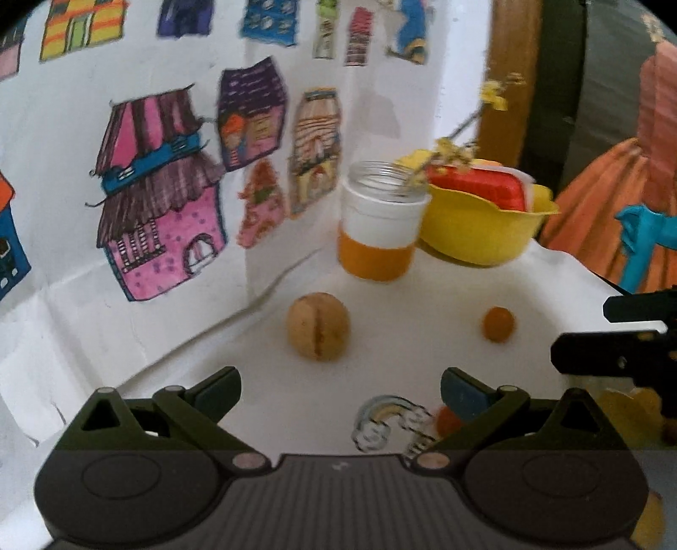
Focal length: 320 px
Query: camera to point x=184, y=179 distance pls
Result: Looking through the camera, point x=184, y=179 is about 14.3 centimeters away.
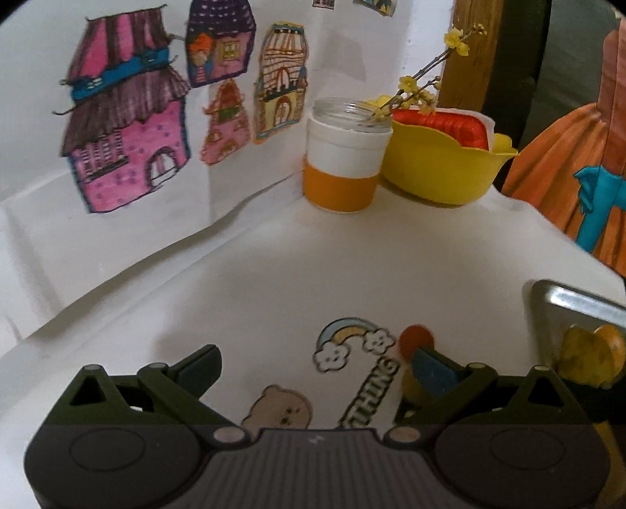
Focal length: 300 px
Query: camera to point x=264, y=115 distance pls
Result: Looking through the camera, point x=264, y=115 is about 21.6 centimeters away.
